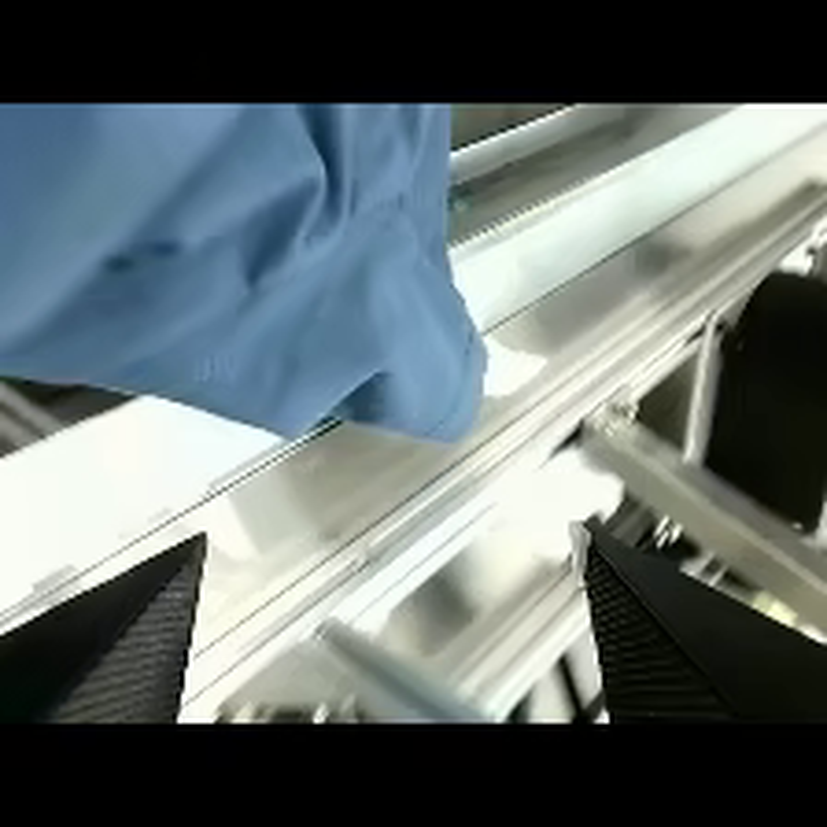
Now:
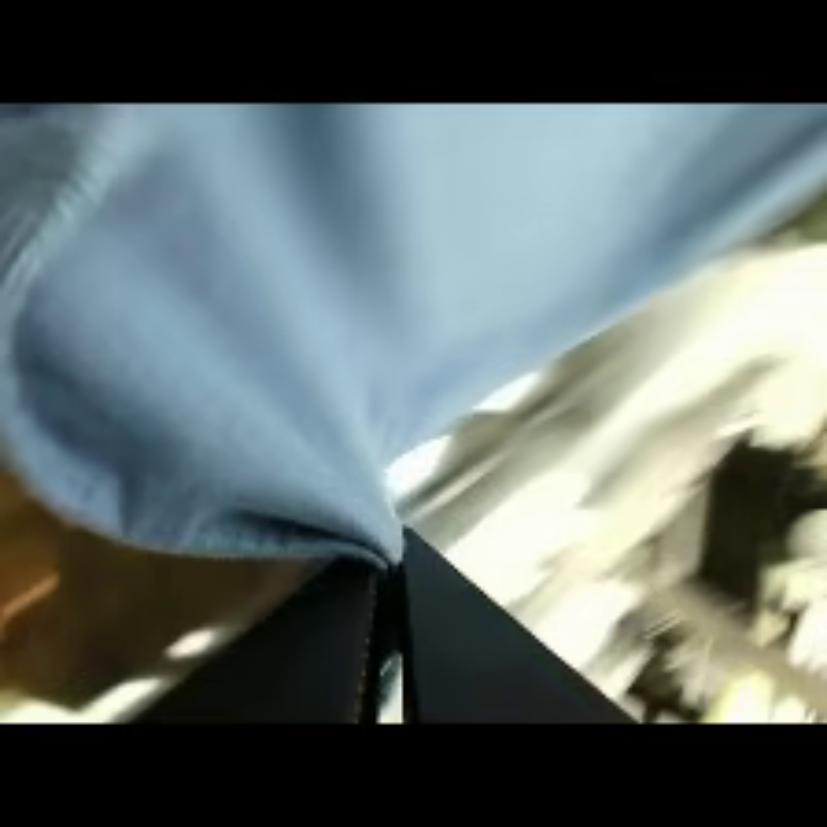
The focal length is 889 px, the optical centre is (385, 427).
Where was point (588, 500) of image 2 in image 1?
[564, 318]
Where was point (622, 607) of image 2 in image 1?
[603, 502]
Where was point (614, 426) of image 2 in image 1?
[621, 203]
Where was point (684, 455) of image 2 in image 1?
[725, 292]
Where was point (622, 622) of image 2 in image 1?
[601, 524]
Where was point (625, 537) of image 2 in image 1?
[620, 394]
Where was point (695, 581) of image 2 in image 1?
[716, 481]
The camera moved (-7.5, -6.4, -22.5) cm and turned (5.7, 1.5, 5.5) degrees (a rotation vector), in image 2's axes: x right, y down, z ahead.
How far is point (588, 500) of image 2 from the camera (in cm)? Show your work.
Same point in image 1: (564, 318)
Lens distortion: small
Corrected for the turn = (564, 318) rotated by (-5.7, -1.5, -5.5) degrees = (532, 392)
Shift in y = 392 - 500 = -108 px
Pixels from centre = 392 - 427 = -35 px
Depth = (focal length * move down - pixels from centre * move ahead) / shift = (889 * (-6.4) - (-35) * (-22.5)) / (-108) = (-5689.6 - 787.5) / (-108) = -6477.1 / (-108) = 60.0 cm
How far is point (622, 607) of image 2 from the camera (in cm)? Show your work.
Same point in image 1: (603, 502)
Lens distortion: small
Corrected for the turn = (603, 502) rotated by (-5.7, -1.5, -5.5) degrees = (591, 571)
Shift in y = 571 - 607 = -36 px
Pixels from centre = 571 - 427 = 144 px
Depth = (focal length * move down - pixels from centre * move ahead) / shift = (889 * (-6.4) - 144 * (-22.5)) / (-36) = (-5689.6 - (-3240)) / (-36) = -2449.6 / (-36) = 68.0 cm
